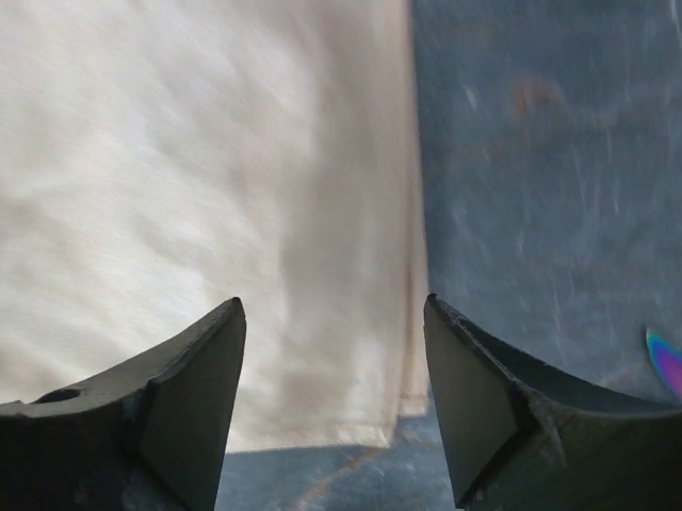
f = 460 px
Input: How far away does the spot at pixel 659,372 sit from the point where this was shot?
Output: About 0.21 meters.
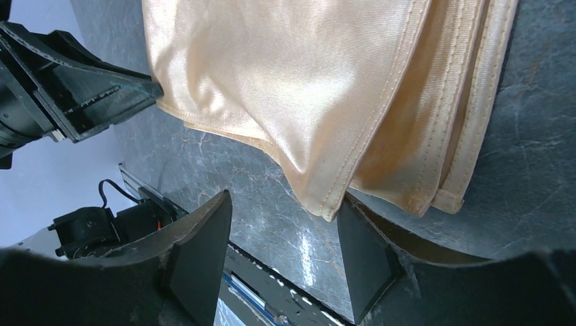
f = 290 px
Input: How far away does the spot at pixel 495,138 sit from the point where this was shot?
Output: About 0.10 meters.
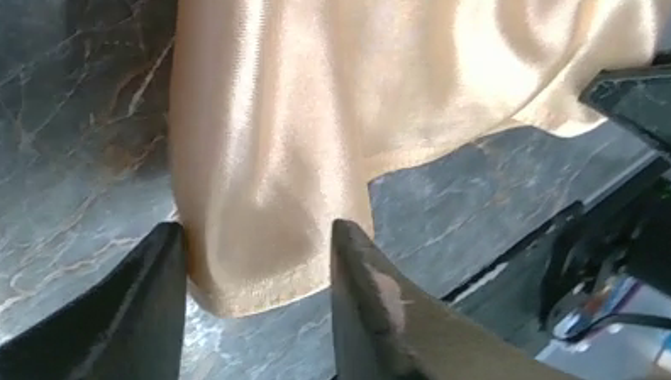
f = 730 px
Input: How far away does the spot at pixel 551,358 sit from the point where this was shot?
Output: About 0.51 meters.
